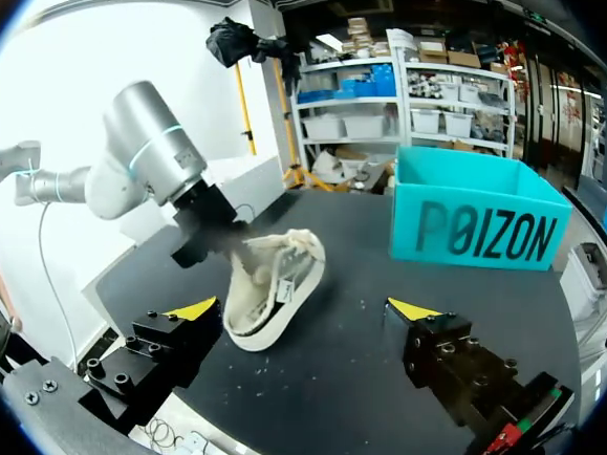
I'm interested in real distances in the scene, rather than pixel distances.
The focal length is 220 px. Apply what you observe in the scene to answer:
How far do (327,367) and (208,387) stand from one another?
0.17 m

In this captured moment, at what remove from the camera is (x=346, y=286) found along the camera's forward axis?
370 mm

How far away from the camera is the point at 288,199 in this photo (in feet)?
2.36

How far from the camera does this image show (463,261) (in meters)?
0.34

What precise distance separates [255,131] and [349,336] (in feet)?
7.76

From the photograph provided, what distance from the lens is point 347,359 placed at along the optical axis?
0.837ft

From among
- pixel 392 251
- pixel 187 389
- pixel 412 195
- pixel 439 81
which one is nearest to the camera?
pixel 187 389

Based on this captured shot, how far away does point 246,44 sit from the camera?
3.787 ft

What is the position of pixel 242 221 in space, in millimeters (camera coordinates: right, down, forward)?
(-90, -9, 319)

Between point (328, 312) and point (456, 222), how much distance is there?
261 mm

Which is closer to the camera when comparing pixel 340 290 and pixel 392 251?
pixel 340 290

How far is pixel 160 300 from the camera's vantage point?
393 mm

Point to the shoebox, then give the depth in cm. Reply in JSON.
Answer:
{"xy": [481, 223], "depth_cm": 28.7}

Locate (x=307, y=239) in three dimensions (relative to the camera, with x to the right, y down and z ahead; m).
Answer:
(0.007, 0.019, 0.357)

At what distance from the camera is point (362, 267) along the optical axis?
403 mm

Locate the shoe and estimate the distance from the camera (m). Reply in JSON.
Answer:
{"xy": [272, 281], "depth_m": 0.312}

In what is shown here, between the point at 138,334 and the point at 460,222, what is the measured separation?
0.41 meters

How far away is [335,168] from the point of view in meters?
2.61

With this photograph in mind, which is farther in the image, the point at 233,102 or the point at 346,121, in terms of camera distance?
the point at 346,121
